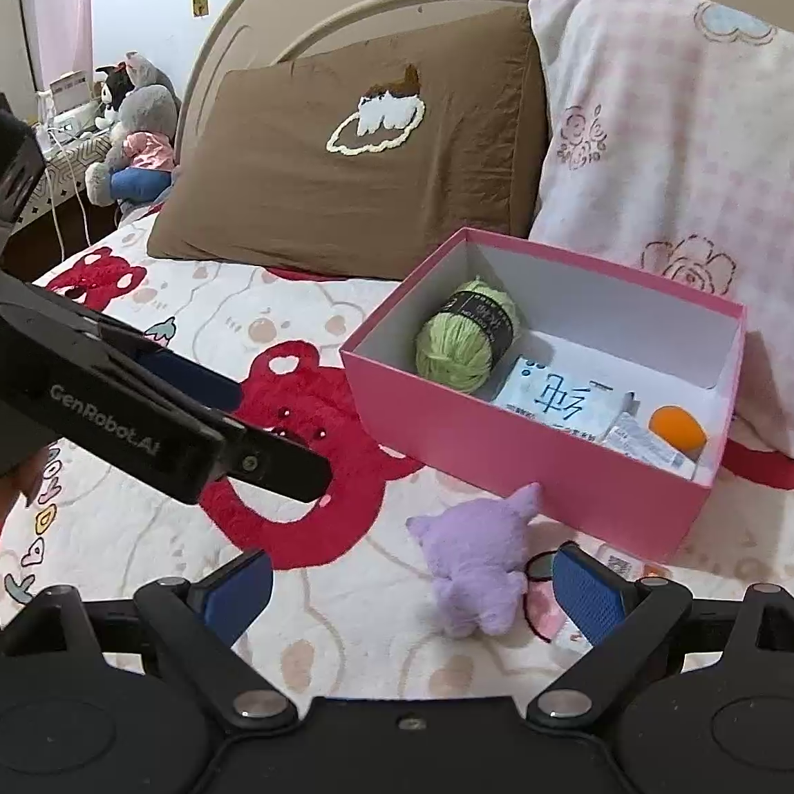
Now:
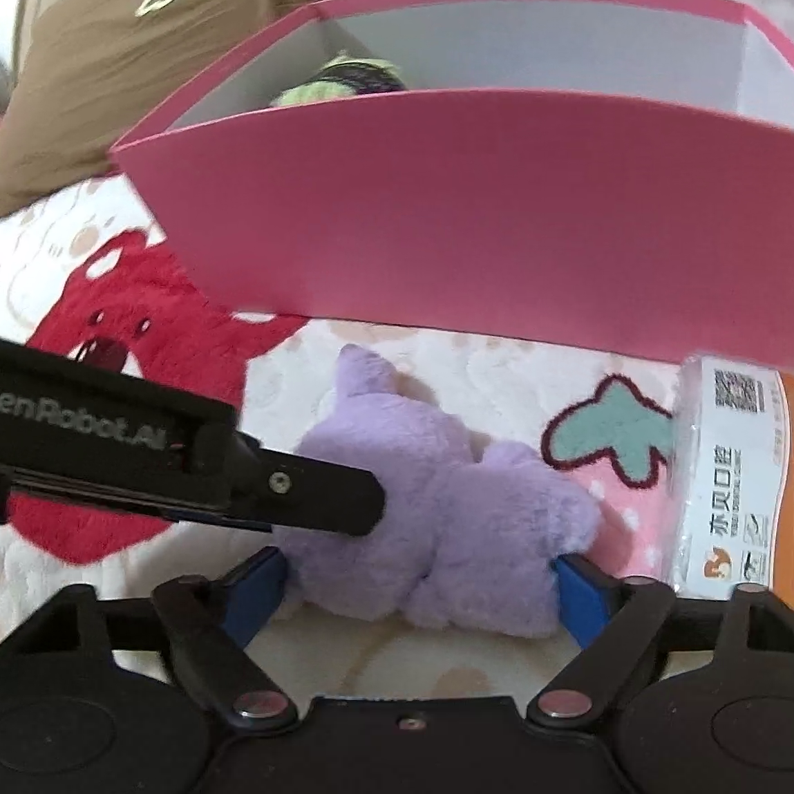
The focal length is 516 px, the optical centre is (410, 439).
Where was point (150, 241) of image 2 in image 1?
[322, 362]
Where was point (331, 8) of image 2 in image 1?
[476, 237]
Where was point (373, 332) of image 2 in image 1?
[458, 485]
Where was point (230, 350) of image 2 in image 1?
[376, 471]
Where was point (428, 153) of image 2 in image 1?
[506, 433]
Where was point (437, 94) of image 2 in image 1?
[515, 417]
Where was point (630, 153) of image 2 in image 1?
[589, 462]
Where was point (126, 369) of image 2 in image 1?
hidden
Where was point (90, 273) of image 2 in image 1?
[273, 368]
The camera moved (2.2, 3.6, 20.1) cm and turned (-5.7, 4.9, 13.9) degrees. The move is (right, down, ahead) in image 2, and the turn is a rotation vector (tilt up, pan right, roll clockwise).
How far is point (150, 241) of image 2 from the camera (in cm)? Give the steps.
In image 1: (322, 362)
Lens distortion: too large to triangulate
Depth ≈ 30.8 cm
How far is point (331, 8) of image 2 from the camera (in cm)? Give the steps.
In image 1: (476, 237)
Lens distortion: too large to triangulate
Depth ≈ 24.6 cm
